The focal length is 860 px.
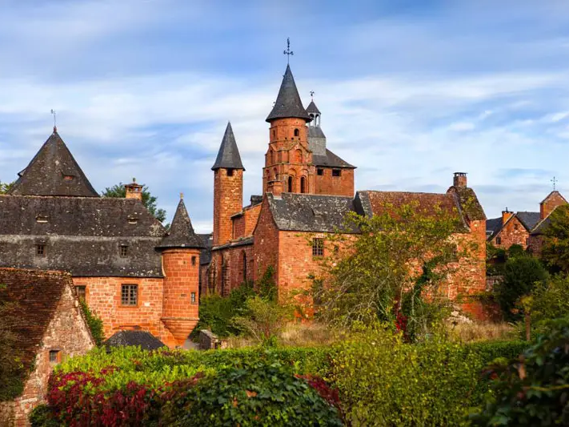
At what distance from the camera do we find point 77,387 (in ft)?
64.0

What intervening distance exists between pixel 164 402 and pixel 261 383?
420 centimetres

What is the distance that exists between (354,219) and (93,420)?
2828 centimetres

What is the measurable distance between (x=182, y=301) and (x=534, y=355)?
38562 millimetres

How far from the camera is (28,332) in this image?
25.9 metres

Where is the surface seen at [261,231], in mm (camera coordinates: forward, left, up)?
(52842, 1426, -1131)

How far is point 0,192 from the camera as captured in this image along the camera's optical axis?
6391 cm

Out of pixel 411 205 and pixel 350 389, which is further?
pixel 411 205

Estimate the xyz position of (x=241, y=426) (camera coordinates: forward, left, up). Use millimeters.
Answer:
(11234, 565, -2781)

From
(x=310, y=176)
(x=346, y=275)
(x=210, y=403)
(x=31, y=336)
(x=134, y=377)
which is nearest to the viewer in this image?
(x=210, y=403)

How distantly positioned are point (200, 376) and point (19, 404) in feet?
35.4

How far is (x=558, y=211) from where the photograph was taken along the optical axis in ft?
187

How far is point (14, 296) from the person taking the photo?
27316mm

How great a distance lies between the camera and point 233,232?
208 feet

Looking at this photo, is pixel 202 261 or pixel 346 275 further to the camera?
pixel 202 261

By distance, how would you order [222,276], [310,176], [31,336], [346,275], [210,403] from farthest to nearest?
[310,176] > [222,276] > [346,275] > [31,336] > [210,403]

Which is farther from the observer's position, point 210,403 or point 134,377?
point 134,377

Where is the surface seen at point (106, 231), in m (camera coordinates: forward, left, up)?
(45.36, 9.38, -0.97)

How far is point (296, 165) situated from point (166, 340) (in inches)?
1206

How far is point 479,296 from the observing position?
5133 cm

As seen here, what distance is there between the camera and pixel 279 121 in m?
71.3

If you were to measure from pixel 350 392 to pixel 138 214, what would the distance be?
29693 mm

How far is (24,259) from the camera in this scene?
43700mm
